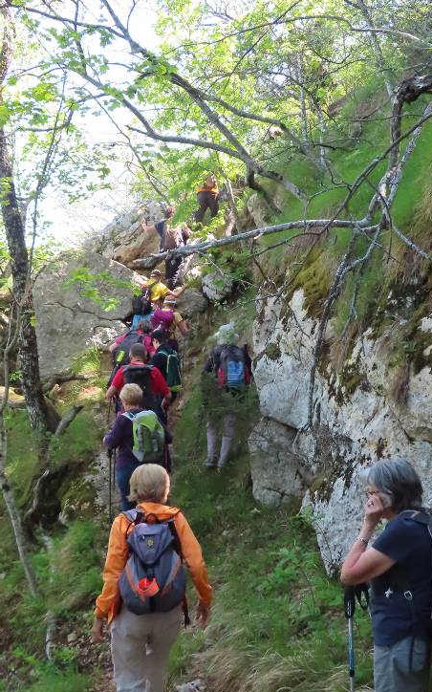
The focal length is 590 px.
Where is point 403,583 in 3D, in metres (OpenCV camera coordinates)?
(1.00, 1.26, 3.07)

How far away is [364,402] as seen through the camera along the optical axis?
559 cm

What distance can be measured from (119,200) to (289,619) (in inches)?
1504

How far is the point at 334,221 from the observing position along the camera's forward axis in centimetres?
517

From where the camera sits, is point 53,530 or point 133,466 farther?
point 53,530

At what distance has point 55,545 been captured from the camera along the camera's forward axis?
8.90 meters

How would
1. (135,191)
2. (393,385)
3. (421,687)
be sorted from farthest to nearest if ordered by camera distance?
1. (135,191)
2. (393,385)
3. (421,687)

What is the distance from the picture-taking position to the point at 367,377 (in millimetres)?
5592

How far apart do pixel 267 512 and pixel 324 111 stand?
27.9 feet

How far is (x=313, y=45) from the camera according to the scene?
30.8ft

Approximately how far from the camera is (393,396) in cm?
504

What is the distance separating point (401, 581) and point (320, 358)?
3.73 meters

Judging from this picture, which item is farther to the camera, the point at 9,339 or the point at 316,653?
the point at 9,339

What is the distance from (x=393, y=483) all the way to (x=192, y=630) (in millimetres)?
3747

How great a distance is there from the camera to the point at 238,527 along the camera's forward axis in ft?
24.9

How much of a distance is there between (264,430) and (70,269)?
9699mm

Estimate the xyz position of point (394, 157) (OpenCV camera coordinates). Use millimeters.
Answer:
(1608, -1700, 5312)

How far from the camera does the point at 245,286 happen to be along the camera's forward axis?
11786 millimetres

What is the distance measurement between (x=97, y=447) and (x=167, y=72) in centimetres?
615

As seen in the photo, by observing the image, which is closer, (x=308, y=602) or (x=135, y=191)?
(x=308, y=602)

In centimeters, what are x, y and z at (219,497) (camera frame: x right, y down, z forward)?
(5, 216, 829)

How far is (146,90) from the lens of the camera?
30.2ft

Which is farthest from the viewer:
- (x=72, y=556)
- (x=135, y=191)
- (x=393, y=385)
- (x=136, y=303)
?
(x=135, y=191)
